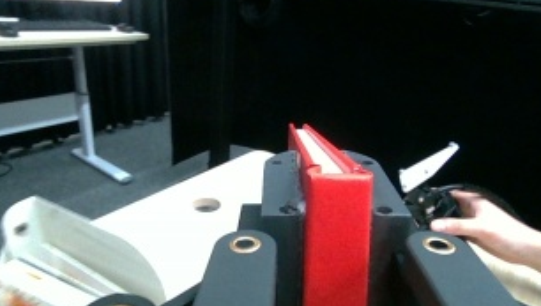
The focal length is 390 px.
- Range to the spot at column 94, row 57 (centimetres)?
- 243.8 centimetres.
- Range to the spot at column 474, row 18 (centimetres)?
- 125.0 centimetres.
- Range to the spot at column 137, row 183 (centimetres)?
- 206.6 centimetres.
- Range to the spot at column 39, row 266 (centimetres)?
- 29.8 centimetres.
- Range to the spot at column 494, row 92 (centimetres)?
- 126.5 centimetres.
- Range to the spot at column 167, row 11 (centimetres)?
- 161.1 centimetres.
